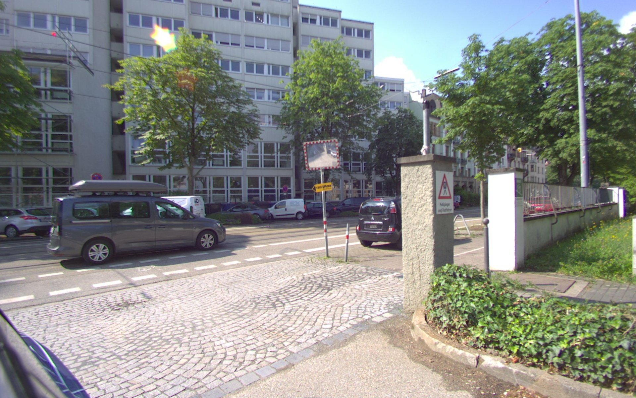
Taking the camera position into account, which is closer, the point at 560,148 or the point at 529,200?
the point at 529,200

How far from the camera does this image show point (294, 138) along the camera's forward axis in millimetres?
32609

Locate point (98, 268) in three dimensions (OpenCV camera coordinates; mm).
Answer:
(-4933, 1570, 7594)

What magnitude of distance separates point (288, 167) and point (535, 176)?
31605mm

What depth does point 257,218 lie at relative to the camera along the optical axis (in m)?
22.5

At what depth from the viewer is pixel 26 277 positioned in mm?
6797

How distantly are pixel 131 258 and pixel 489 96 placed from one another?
348 inches

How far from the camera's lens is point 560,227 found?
5564 mm

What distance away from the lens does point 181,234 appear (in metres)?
9.27

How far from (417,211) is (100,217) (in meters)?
8.24

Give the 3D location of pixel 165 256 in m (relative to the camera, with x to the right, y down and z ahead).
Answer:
(-4.04, 1.55, 9.05)

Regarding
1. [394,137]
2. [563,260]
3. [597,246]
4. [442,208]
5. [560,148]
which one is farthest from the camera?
[394,137]

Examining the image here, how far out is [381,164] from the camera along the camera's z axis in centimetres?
3959

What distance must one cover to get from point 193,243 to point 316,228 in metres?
7.94

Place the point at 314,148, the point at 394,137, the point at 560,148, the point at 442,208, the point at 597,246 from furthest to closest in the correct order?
the point at 394,137
the point at 314,148
the point at 560,148
the point at 442,208
the point at 597,246

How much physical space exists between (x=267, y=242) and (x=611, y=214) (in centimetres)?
1152

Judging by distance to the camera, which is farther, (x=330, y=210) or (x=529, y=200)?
(x=330, y=210)

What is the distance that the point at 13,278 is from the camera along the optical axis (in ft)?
21.9

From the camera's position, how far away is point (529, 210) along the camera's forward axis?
5731mm

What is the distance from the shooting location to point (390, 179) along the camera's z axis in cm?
4722

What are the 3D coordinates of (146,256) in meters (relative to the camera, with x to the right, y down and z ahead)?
(-4.53, 1.54, 8.96)

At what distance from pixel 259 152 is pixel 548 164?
36.4 meters

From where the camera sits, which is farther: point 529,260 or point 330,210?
point 330,210
